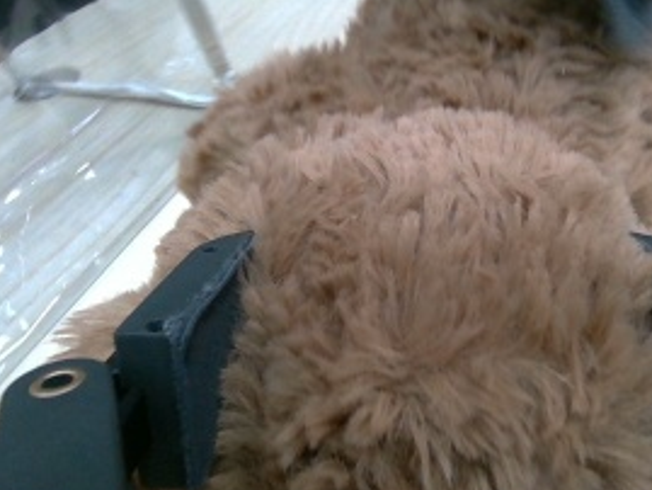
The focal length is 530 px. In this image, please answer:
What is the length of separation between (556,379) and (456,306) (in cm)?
1.8

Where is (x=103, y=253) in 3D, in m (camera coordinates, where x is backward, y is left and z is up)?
(-0.269, 0.107, -0.004)

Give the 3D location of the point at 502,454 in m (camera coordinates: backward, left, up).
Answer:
(-0.069, -0.024, -0.028)

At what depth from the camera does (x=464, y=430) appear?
0.233ft

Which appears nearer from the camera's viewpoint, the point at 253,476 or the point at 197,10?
the point at 253,476

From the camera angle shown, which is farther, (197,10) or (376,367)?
(197,10)

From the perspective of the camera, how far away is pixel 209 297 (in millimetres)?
81

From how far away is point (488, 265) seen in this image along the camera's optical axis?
0.267 feet

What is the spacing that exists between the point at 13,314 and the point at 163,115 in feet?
0.495

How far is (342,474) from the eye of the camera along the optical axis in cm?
7.3

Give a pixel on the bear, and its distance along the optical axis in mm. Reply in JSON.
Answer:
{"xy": [447, 158], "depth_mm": 102}

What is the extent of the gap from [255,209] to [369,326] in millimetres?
39

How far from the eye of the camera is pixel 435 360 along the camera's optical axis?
76 millimetres

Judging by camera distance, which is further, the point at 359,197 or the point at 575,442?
the point at 359,197

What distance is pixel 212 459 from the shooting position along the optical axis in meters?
0.081

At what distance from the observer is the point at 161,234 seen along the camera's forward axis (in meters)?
0.271

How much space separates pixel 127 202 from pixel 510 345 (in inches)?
10.10

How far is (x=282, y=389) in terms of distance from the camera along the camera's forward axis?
0.081 meters
